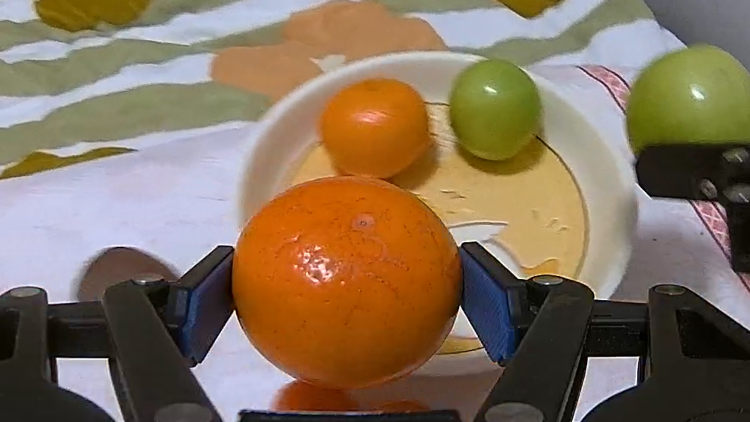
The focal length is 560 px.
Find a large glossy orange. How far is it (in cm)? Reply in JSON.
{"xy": [347, 273], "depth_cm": 11.8}
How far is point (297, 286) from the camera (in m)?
0.12
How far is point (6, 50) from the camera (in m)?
0.75
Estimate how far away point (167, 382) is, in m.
0.07
